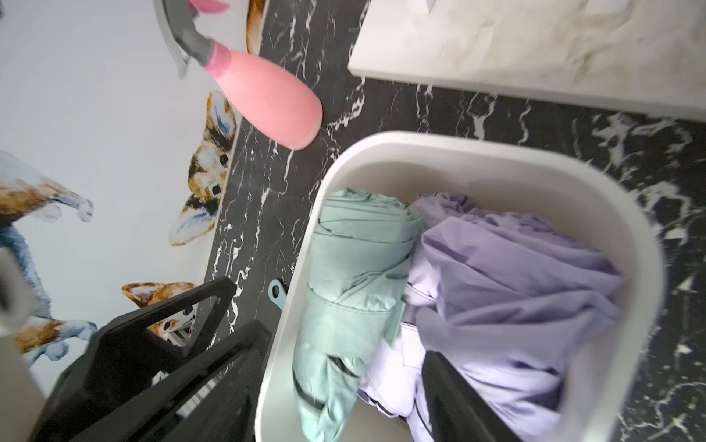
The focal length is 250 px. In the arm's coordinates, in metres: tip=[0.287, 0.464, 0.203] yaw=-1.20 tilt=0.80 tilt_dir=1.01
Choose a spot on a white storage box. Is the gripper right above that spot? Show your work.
White storage box: pixel (398, 164)
Going straight down, the gripper lands at: (402, 328)
Gap right in the picture: about -0.001 m
Gap up in the picture: about 0.100 m
Picture right, in the arm's axes = (cos(yaw), sin(yaw)) = (cos(-1.20), sin(-1.20)) = (0.362, -0.932)
Picture up, in the arm's axes = (-sin(yaw), cos(yaw)) = (0.932, 0.362)
Move = gap right * picture right + gap up * picture up = -0.001 * (0.362, -0.932) + 0.100 * (0.932, 0.362) = (0.093, 0.037) m
New position = tip + move = (0.287, 0.464) + (0.093, 0.037) = (0.380, 0.501) m
Distance to move = sqrt(0.093^2 + 0.037^2) = 0.100 m
Lined up (within 0.02 m)? 0.100 >= 0.02, so no
